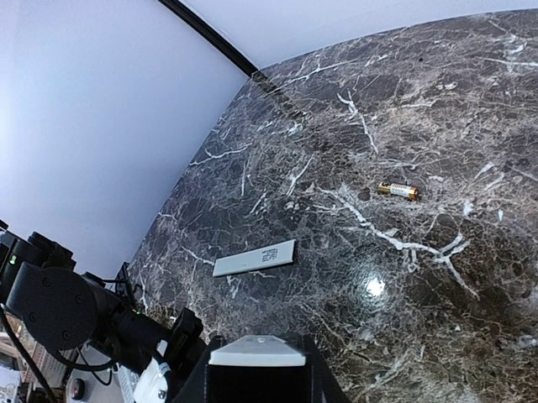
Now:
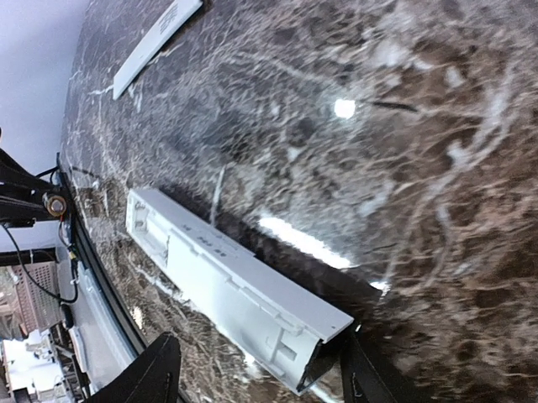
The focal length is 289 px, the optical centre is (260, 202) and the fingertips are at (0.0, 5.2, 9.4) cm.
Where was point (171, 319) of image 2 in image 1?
out of view
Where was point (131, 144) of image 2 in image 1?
[221, 314]
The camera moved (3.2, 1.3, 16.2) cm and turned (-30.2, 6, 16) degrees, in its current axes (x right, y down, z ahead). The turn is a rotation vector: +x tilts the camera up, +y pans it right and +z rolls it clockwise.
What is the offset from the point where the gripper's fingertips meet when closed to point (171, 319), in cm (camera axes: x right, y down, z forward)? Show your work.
Same point in image 1: out of view, so can't triangulate
Depth by eye ≈ 18.8 cm
Right of the camera ≈ -6.4 cm
Down from the camera ≈ 8.4 cm
Offset = (right, down, depth) - fingertips = (-6.4, 8.4, 18.8) - (0.0, 5.2, 9.4) = (-6.4, 3.2, 9.4) cm
Between the fingers? no
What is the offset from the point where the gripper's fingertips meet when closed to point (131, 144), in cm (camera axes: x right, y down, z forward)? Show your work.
Same point in image 1: (221, 314)
Lens distortion: too large to triangulate
Depth by eye ≈ 22.2 cm
Right of the camera ≈ -10.8 cm
Down from the camera ≈ -4.8 cm
Offset = (right, down, depth) - fingertips = (-10.8, -4.8, 22.2) - (0.0, 5.2, 9.4) = (-10.8, -10.0, 12.8) cm
Between the fingers? no
